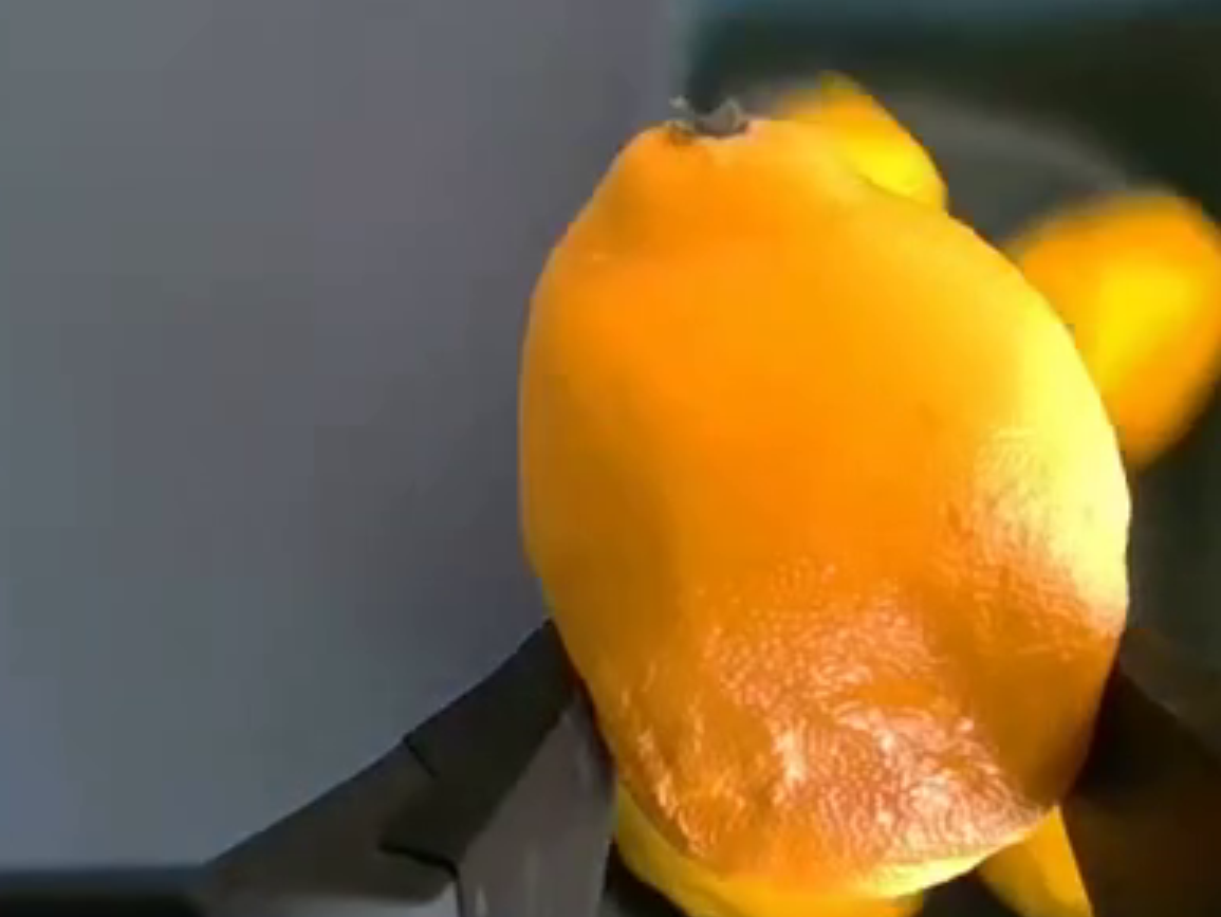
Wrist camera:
In reality, the yellow-orange lemon is 0.048 meters wide.
The camera sees the yellow-orange lemon at a depth of 0.077 meters.
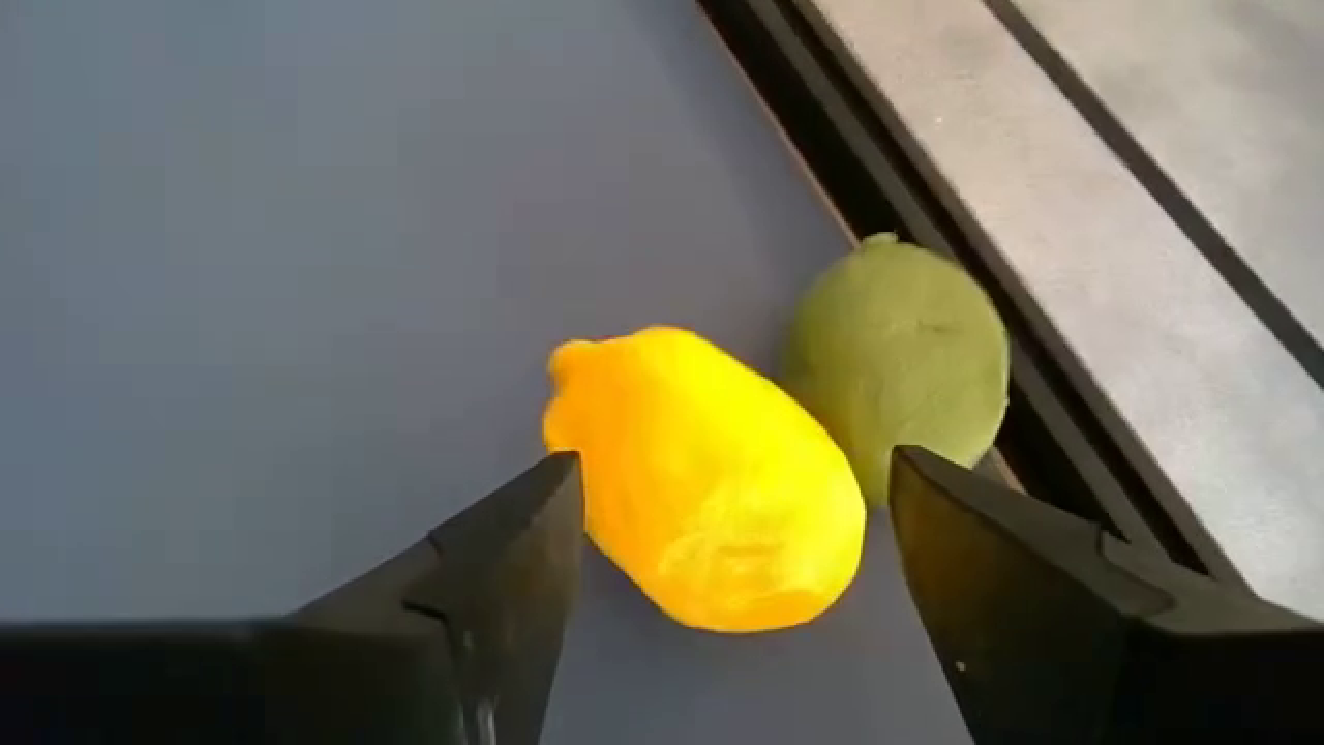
In reality, the lemon is 0.045 meters wide.
The camera sees the lemon at a depth of 0.115 meters.
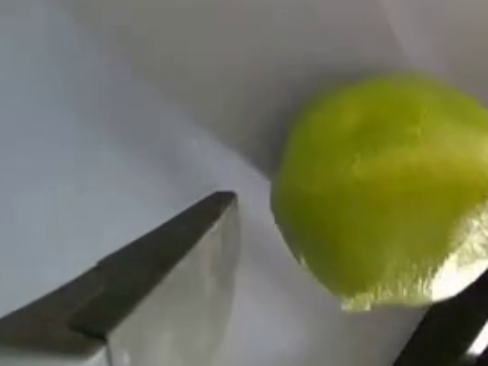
In reality, the green fruit is 0.049 meters wide.
The camera sees the green fruit at a depth of 0.111 meters.
